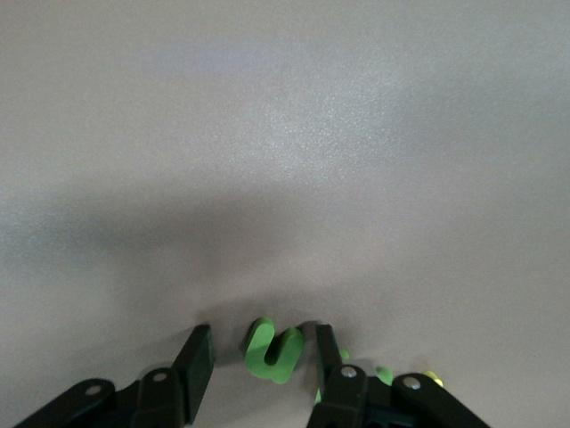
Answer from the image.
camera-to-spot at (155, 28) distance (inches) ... 5
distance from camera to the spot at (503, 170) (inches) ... 6
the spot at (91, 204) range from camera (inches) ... 6
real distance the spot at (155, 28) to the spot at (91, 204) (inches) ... 3
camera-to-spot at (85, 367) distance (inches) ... 6
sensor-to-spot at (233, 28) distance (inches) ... 5
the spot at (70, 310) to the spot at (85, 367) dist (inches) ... 1
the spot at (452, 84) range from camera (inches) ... 6
